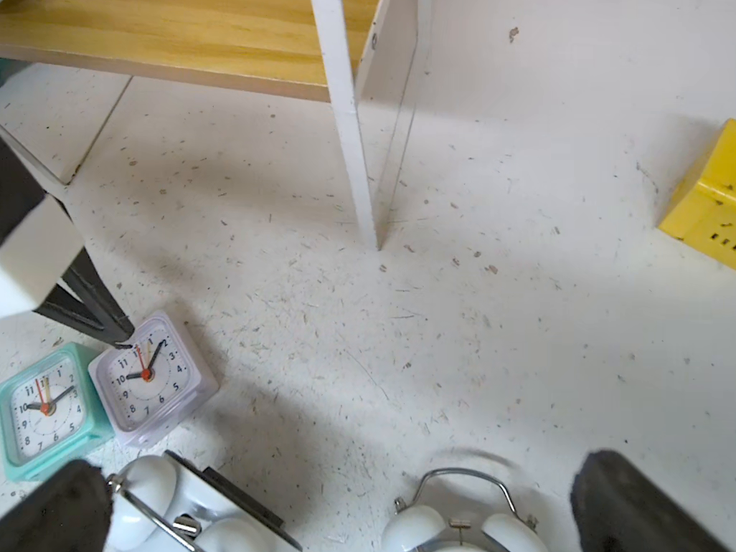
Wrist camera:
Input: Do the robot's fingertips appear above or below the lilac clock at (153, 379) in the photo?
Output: below
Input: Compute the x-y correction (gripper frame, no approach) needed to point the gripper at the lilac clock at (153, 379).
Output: left by 4.8in, down by 5.7in
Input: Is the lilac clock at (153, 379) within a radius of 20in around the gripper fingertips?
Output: yes
